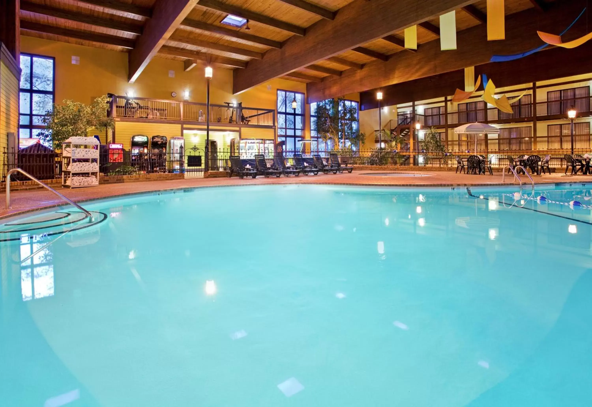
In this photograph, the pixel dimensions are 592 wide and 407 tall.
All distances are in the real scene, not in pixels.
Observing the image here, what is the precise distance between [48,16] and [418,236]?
13.8 m

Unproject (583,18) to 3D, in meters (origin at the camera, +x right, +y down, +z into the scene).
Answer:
(7.50, -4.82, 9.71)

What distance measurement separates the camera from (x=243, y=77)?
18500 millimetres

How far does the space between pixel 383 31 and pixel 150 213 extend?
7.34 metres

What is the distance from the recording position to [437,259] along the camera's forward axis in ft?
10.9

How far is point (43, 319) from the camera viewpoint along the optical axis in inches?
84.8

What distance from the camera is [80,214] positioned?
5773 mm

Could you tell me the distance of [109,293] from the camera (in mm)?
2570

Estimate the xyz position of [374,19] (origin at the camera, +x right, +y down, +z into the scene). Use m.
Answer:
(2.05, -4.81, 9.76)

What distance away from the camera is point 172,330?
201 centimetres

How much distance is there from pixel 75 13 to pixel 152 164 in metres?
5.44

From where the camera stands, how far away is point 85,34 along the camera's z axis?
14.4m

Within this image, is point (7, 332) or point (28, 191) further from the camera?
point (28, 191)

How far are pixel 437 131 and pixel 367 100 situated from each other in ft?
17.4

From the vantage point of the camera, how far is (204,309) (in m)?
2.28

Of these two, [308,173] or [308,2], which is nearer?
[308,2]

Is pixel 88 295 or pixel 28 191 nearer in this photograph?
pixel 88 295

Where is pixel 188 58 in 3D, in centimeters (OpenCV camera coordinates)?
(-485, -652, 1678)

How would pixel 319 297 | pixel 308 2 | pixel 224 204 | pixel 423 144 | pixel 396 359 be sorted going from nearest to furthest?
pixel 396 359 < pixel 319 297 < pixel 224 204 < pixel 308 2 < pixel 423 144

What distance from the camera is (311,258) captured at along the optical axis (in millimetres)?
3418

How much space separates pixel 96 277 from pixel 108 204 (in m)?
4.61

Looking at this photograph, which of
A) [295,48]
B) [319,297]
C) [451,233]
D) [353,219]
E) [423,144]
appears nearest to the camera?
[319,297]

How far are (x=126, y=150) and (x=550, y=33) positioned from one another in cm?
1470
